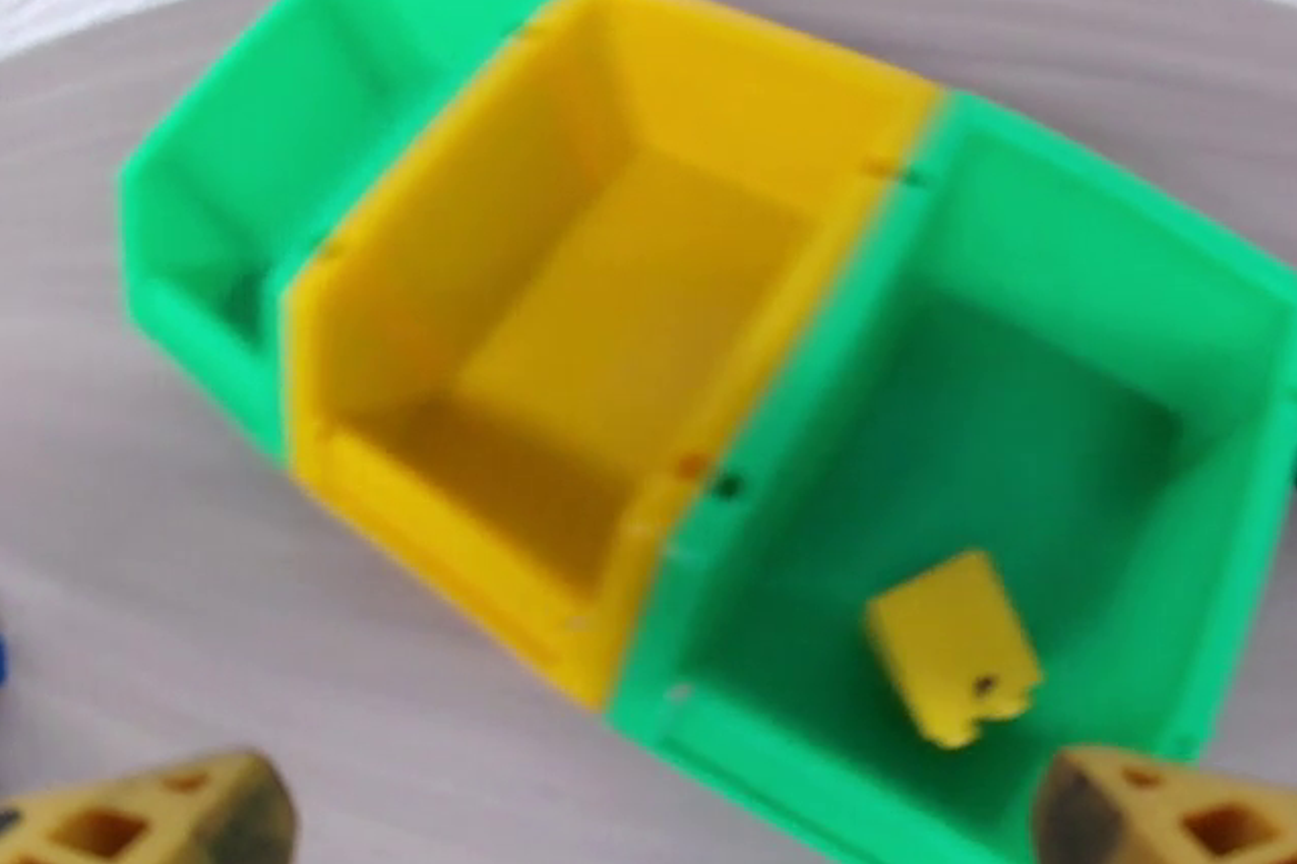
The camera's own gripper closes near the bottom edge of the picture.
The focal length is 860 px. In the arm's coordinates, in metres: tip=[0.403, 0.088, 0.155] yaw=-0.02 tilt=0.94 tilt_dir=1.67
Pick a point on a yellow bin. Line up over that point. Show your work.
Yellow bin: at (682, 76)
Going straight down, the gripper lands at: (753, 799)
Offset right in the picture ≈ -0.011 m
Offset up in the picture ≈ 0.209 m
Picture right, in the arm's axes = (cos(yaw), sin(yaw)) = (cos(-0.02), sin(-0.02)) = (1.000, -0.020)
Picture up, in the arm's axes = (-sin(yaw), cos(yaw)) = (0.020, 1.000)
Move = offset right * picture right + offset up * picture up = -0.011 * (1.000, -0.020) + 0.209 * (0.020, 1.000) = (-0.007, 0.209) m
New position = tip + move = (0.403, 0.088) + (-0.007, 0.209) = (0.396, 0.297) m
Length of the move = sqrt((-0.007)^2 + 0.209^2) = 0.209 m
Lined up before moving (within 0.02 m)? 0.209 >= 0.02, so no
